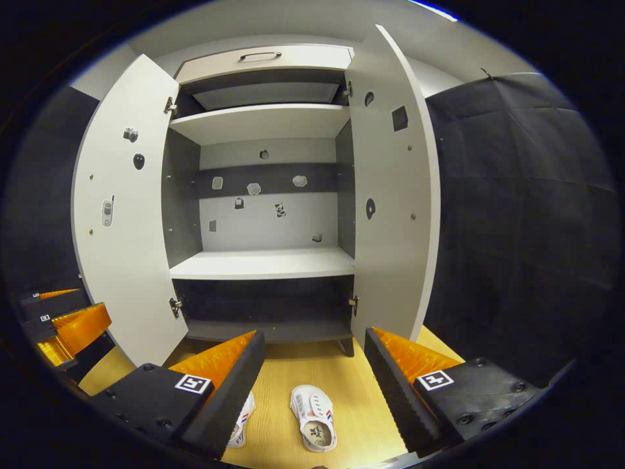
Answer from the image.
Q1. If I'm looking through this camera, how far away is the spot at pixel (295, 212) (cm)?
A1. 71.6

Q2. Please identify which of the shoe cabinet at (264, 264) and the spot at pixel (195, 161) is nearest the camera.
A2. shoe cabinet at (264, 264)

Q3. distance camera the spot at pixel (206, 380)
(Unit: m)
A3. 0.064

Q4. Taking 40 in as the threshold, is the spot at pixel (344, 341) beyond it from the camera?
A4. no

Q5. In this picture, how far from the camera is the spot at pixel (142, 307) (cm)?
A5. 28.3

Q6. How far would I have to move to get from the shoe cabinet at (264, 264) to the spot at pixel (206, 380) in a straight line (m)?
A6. 0.456

